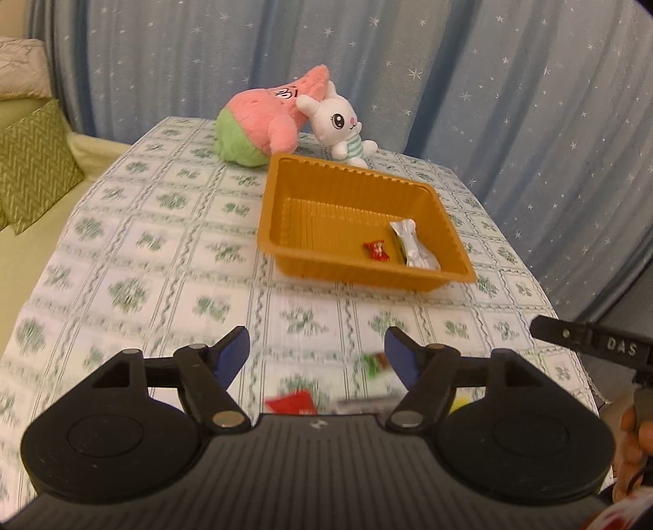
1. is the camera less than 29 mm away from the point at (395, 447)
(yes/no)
no
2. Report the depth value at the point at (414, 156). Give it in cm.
about 85.2 cm
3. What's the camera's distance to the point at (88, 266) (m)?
about 0.294 m
